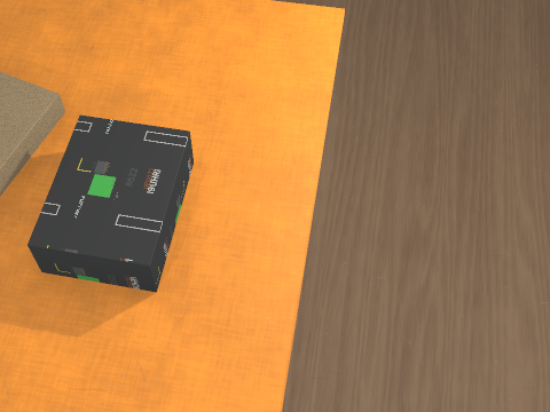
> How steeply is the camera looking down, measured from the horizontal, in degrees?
around 57°
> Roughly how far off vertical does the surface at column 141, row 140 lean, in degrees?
around 90°
